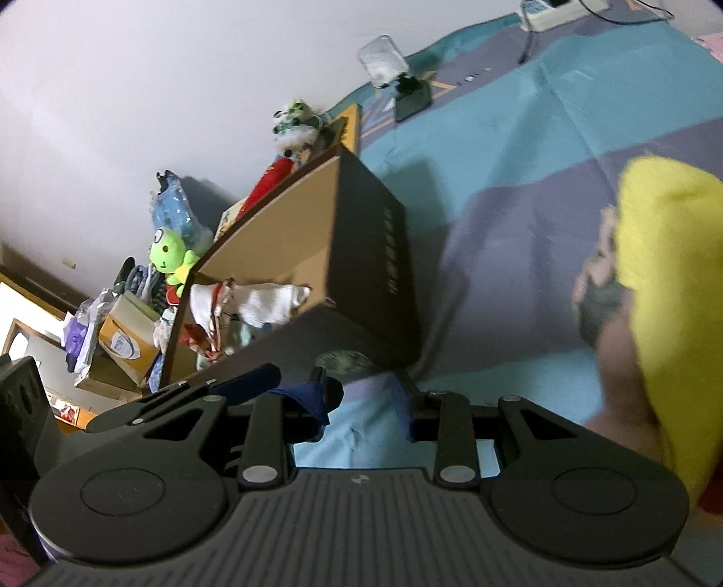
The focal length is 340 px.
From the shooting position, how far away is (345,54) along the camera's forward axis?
1.684 feet

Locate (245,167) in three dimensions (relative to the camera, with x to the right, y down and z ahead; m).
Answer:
(-0.294, -0.324, 0.770)

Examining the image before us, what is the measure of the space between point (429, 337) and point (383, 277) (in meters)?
0.060

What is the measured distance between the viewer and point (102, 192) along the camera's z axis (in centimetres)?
82.0

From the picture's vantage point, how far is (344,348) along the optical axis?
0.236m

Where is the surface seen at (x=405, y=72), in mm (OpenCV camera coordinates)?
(67, -348, 437)

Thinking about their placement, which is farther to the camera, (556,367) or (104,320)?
(104,320)

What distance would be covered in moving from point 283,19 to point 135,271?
828 mm

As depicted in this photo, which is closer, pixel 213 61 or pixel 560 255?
pixel 560 255

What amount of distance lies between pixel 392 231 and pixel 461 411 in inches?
9.58

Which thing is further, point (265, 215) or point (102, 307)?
point (102, 307)

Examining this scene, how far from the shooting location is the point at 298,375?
270 millimetres

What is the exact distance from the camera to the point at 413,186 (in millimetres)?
373

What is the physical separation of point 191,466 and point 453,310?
9.16 inches

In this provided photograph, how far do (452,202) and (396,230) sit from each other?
65 millimetres

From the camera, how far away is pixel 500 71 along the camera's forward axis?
1.188 ft

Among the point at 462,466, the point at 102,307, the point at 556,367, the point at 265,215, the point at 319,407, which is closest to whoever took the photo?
the point at 462,466

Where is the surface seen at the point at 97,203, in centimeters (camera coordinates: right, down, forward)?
(-91.7, -32.1, 86.5)

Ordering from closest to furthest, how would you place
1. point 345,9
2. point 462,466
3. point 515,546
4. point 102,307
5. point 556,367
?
point 515,546
point 462,466
point 556,367
point 345,9
point 102,307

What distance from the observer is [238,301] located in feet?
1.304

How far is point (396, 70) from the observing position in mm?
436

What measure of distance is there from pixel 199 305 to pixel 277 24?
20.35 inches

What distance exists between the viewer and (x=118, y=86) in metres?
0.521
